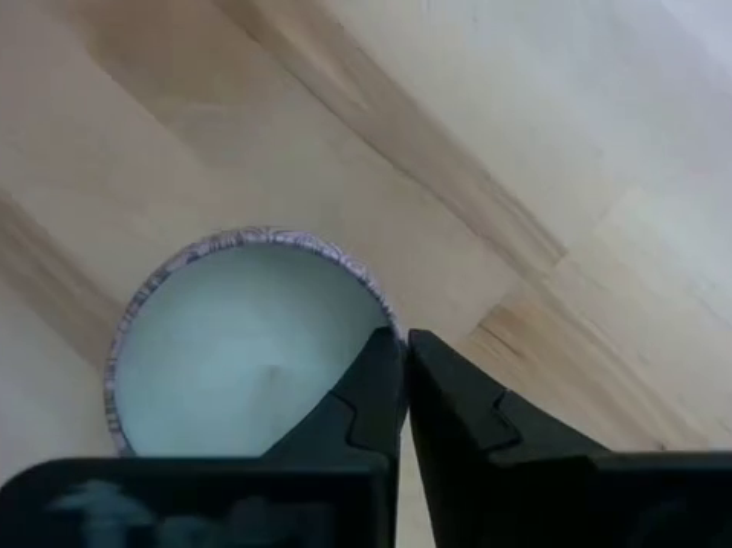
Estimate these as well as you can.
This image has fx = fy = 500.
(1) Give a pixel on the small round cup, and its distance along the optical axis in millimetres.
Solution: (240, 357), 114 millimeters
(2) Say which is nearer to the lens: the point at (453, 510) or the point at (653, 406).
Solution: point at (453, 510)
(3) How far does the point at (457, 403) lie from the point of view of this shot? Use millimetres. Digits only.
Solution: 73
